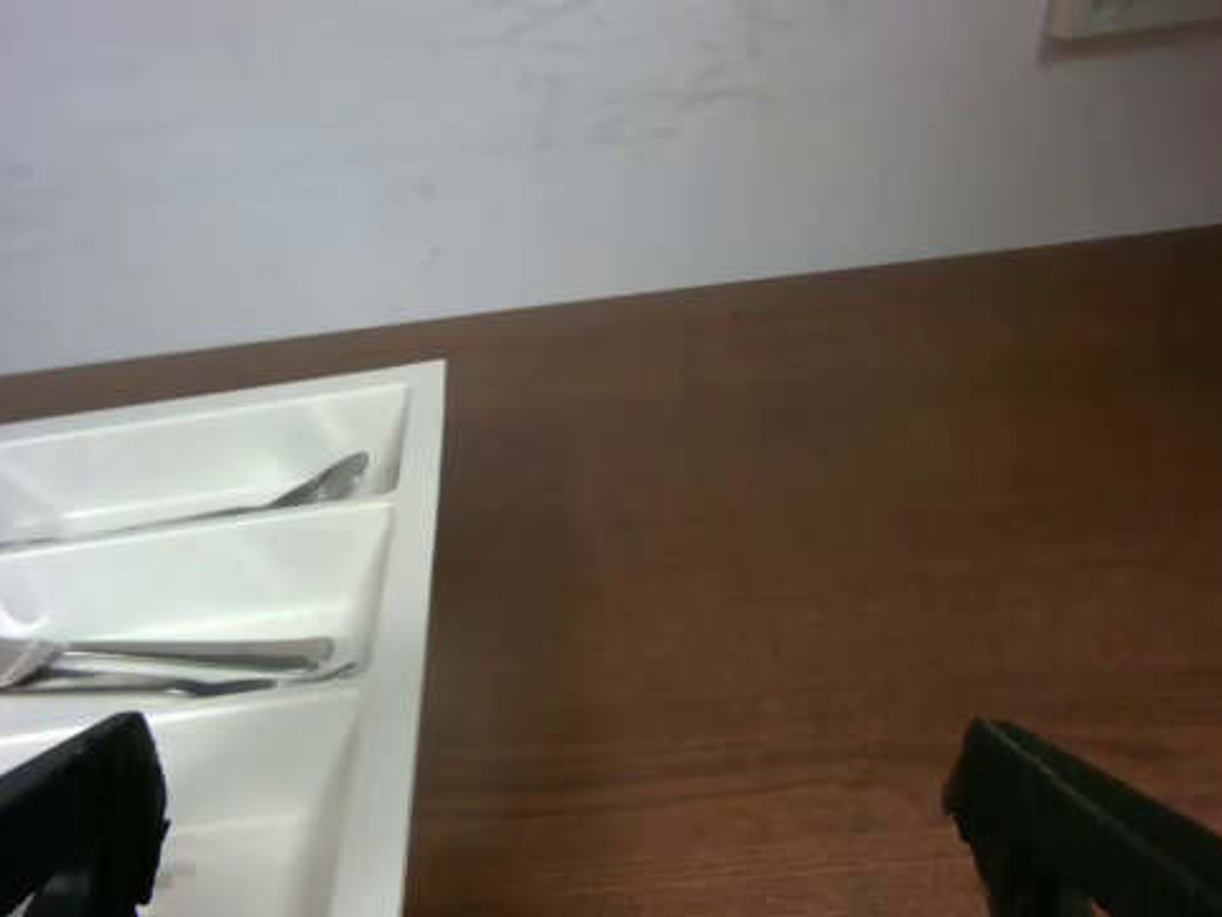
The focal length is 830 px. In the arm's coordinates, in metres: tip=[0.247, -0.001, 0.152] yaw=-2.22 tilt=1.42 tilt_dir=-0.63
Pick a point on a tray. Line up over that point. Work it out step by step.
Tray: at (288, 762)
Where the gripper would land: below the image
Offset right in the image ≈ -0.108 m
Offset up in the image ≈ 0.111 m
Image right, in the arm's axes = (cos(yaw), sin(yaw)) = (cos(-2.22), sin(-2.22)) = (-0.605, -0.797)
Image up, in the arm's axes = (-sin(yaw), cos(yaw)) = (0.797, -0.605)
Move = offset right × image right + offset up × image up = -0.108 × (-0.605, -0.797) + 0.111 × (0.797, -0.605) = (0.154, 0.019) m
Goal = tip + move = (0.247, -0.001) + (0.154, 0.019) = (0.401, 0.018) m
Distance to move = √(0.154² + 0.019²) = 0.155 m
Lined up already (within 0.02 m)? 0.155 ≥ 0.02, so no
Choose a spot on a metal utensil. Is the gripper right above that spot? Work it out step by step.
Metal utensil: at (57, 683)
Where the gripper would land: below the image
Offset right in the image ≈ -0.235 m
Offset up in the image ≈ 0.173 m
Image right, in the arm's axes = (cos(yaw), sin(yaw)) = (cos(-2.22), sin(-2.22)) = (-0.605, -0.797)
Image up, in the arm's axes = (-sin(yaw), cos(yaw)) = (0.797, -0.605)
Move = offset right × image right + offset up × image up = -0.235 × (-0.605, -0.797) + 0.173 × (0.797, -0.605) = (0.280, 0.083) m
Goal = tip + move = (0.247, -0.001) + (0.280, 0.083) = (0.527, 0.082) m
Distance to move = √(0.280² + 0.083²) = 0.292 m
Lined up (within 0.02 m)? 0.292 ≥ 0.02, so no
